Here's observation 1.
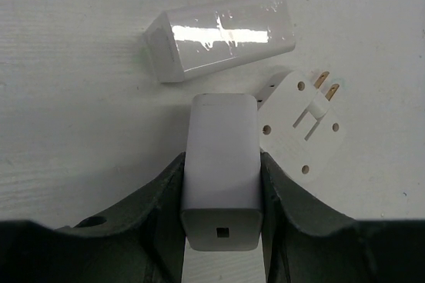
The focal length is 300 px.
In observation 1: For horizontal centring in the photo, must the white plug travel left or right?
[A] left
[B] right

A

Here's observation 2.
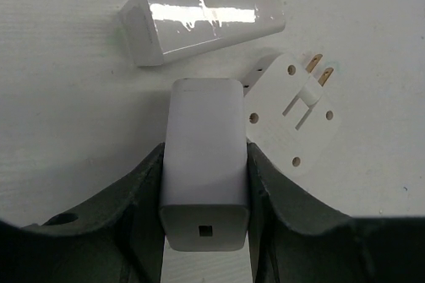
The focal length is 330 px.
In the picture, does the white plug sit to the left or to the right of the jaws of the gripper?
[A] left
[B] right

B

